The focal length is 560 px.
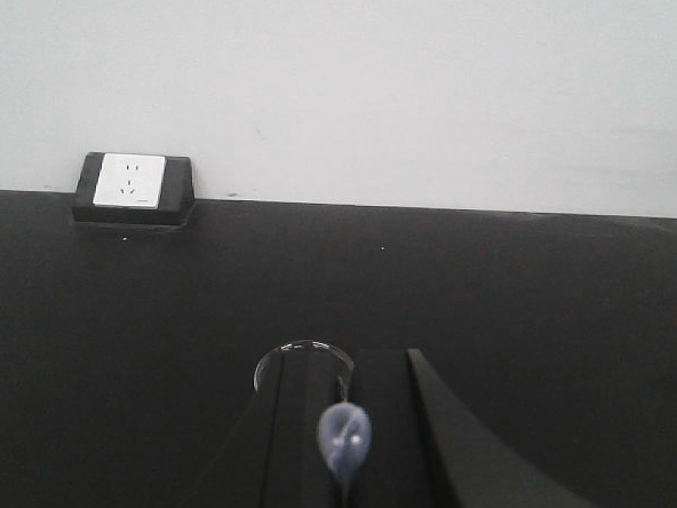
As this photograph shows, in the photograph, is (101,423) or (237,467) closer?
(237,467)

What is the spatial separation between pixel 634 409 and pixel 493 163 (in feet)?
1.333

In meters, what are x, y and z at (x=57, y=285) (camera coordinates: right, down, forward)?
(-0.309, 0.034, 0.630)

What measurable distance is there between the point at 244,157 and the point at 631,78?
53.9 centimetres

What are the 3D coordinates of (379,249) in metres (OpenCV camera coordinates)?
(0.053, -0.005, 0.741)

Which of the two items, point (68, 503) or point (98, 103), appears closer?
point (68, 503)

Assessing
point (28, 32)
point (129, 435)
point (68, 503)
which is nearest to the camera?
point (68, 503)

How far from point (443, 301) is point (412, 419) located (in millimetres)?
563

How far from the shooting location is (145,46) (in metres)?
0.730

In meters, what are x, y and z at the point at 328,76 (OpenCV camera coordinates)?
(-0.013, -0.238, 0.751)

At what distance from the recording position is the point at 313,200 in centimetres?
84.6

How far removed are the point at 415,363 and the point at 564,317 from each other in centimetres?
57.6

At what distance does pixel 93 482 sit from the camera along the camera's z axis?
1.378 feet

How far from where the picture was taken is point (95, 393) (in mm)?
497

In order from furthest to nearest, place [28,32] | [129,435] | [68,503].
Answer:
1. [28,32]
2. [129,435]
3. [68,503]

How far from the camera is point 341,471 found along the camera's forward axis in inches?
3.35

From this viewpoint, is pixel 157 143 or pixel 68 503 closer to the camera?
pixel 68 503

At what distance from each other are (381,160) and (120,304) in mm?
405

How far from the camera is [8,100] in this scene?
762 mm

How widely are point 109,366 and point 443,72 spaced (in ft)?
1.771

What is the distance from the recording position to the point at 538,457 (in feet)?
1.525

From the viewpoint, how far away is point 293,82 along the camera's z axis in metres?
0.756

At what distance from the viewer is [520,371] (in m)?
0.553
